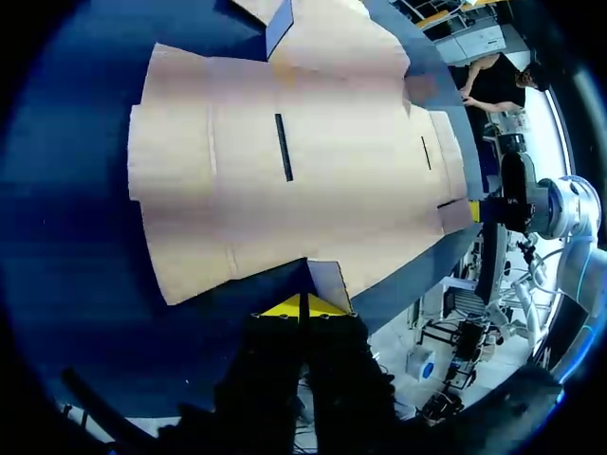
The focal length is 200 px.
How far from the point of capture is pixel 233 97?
0.317 feet

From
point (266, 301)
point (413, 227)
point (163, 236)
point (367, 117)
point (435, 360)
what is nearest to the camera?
point (163, 236)

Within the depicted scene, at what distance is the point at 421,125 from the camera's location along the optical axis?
0.203 m

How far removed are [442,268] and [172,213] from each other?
12.34 inches

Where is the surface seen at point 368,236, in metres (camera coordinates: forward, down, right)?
(0.149, 0.011, 0.049)

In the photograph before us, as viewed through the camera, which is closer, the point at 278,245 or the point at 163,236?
the point at 163,236

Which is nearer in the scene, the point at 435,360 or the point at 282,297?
the point at 282,297

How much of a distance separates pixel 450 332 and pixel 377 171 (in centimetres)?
213.8

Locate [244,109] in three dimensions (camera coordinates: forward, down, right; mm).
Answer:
(101, -67, -36)

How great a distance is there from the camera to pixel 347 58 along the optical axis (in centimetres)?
14.3

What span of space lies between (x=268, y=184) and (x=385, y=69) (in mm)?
210

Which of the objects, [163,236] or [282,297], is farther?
[282,297]

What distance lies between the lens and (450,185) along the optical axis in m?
0.228

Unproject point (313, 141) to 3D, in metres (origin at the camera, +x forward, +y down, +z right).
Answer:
(0.123, -0.053, 0.005)

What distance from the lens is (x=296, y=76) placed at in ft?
0.382

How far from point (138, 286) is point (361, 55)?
0.273 metres

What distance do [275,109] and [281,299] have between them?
117 mm

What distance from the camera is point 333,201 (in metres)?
0.132

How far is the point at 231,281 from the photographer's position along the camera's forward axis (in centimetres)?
10.0

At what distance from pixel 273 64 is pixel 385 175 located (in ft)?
0.413

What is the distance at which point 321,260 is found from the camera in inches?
5.02

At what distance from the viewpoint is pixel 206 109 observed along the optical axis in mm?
90

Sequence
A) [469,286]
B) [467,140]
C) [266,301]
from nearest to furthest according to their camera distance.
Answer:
1. [266,301]
2. [467,140]
3. [469,286]
